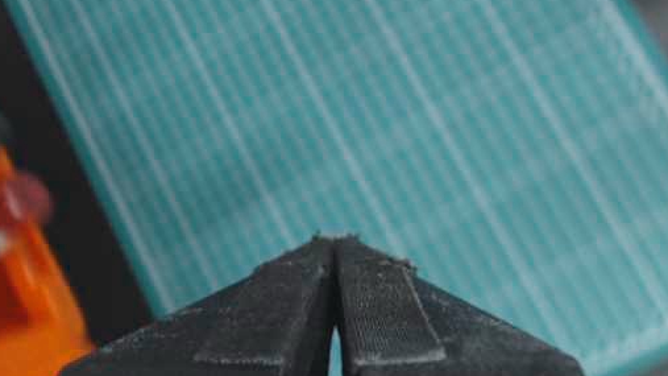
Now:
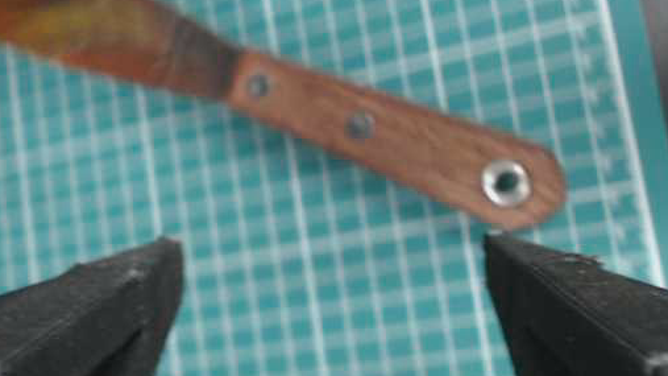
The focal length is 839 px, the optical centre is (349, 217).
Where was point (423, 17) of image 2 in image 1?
out of view
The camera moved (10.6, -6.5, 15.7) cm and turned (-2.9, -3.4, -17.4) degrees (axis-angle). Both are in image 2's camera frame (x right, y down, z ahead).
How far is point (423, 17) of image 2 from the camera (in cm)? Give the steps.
Match in image 1: out of view, so can't triangulate
Estimated depth ≈ 25.3 cm
